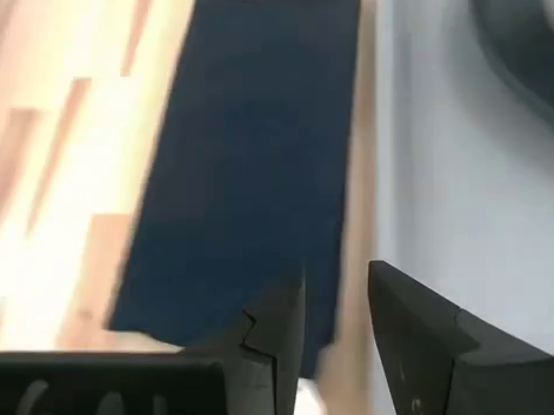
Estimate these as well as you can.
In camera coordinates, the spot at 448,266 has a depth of 7.4 in.
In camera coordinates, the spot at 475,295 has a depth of 7.2 in.
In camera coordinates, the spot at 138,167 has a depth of 9.7 in.
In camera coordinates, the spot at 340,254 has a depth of 7.8 in.
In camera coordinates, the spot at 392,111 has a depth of 7.9 in.
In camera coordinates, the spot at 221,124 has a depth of 9.4 in.
